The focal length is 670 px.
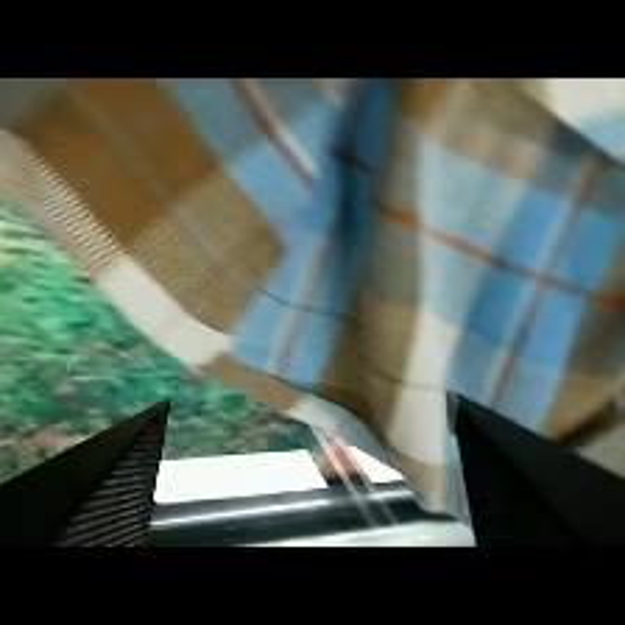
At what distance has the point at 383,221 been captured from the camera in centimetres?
25.1

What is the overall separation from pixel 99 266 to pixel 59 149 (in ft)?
0.137

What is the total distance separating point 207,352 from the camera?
0.260 metres

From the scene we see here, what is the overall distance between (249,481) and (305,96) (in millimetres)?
156

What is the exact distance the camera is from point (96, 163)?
0.229m

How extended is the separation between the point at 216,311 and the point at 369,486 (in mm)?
108

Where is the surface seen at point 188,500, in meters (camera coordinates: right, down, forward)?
(-0.043, 0.074, 0.278)

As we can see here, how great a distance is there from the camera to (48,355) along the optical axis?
24.4 centimetres

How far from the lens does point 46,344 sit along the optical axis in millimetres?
243

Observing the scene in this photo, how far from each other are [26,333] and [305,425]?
0.116m

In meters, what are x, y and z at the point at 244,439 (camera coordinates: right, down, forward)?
(-0.020, 0.048, 0.276)

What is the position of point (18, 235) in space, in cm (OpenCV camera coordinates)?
(-9.4, -3.0, 22.9)

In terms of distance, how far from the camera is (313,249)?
258 mm

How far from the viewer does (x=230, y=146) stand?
240 mm

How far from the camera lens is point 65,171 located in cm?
22.7

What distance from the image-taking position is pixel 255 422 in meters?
0.275

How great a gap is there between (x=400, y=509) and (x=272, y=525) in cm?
5.9
